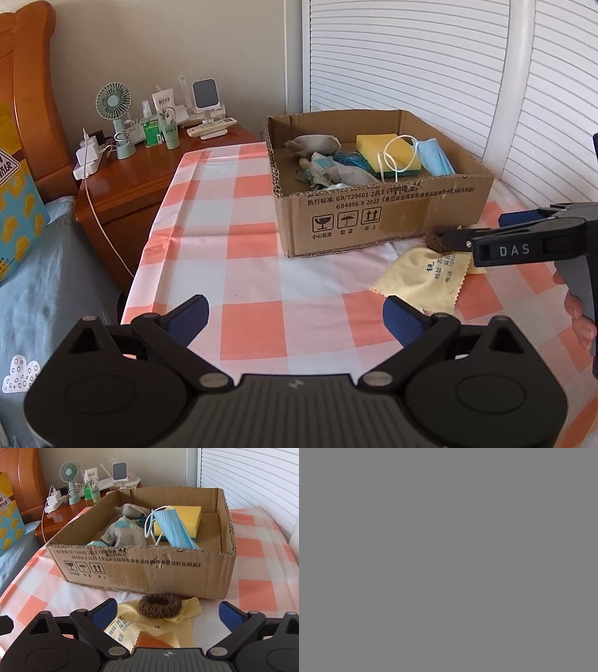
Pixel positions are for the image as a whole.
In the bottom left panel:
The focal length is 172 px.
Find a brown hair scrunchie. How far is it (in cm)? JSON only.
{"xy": [160, 605], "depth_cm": 18.6}
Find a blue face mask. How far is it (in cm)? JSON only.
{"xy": [174, 528], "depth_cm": 18.8}
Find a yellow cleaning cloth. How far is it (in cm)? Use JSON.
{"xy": [151, 625], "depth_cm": 17.2}
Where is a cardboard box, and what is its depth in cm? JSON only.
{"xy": [151, 572], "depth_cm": 19.3}
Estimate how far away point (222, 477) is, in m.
0.633
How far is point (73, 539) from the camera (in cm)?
26.1
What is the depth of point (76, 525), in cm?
26.6
